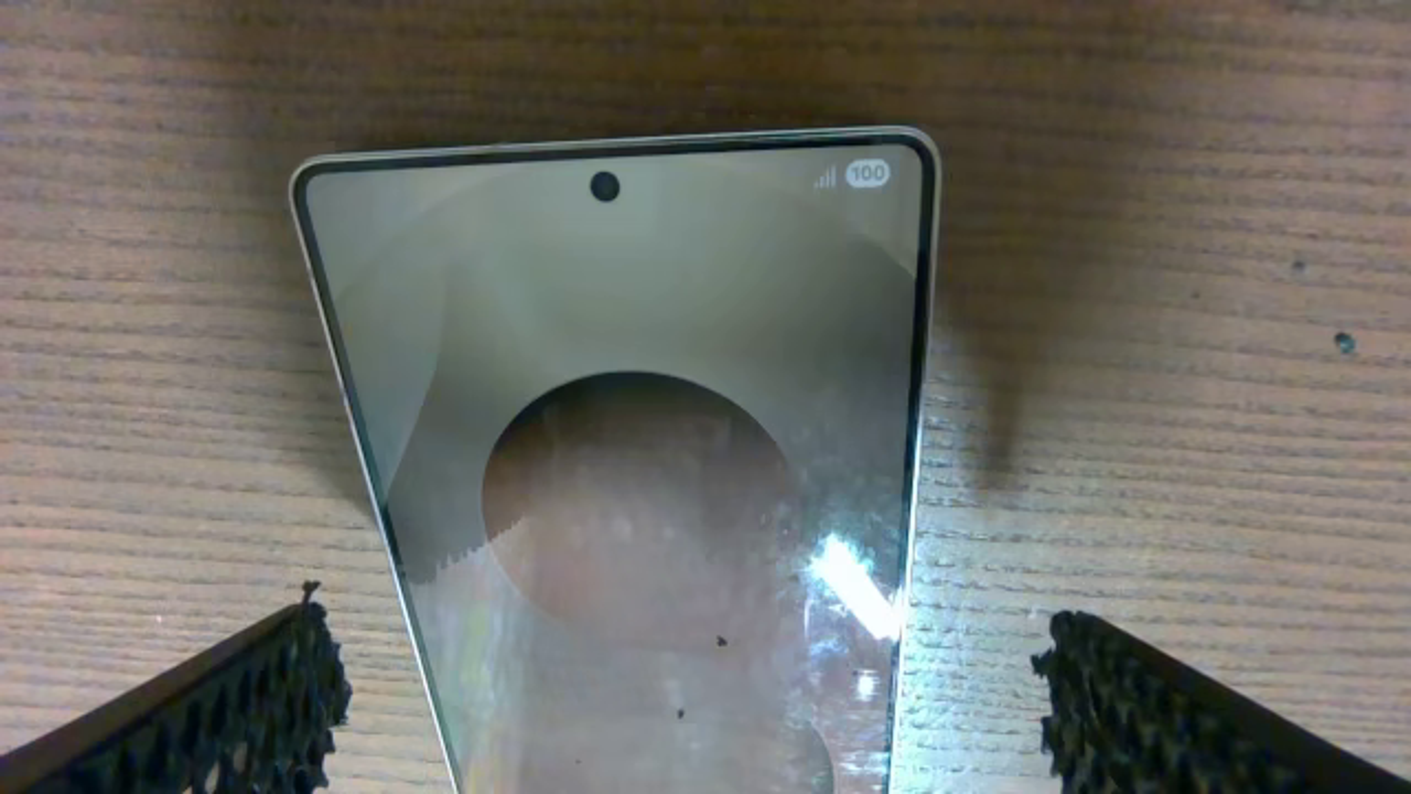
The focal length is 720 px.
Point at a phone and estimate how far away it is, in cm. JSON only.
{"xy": [625, 309], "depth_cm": 9.4}
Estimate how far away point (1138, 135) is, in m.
0.092
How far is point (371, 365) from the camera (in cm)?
9.7
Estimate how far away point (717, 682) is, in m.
0.123
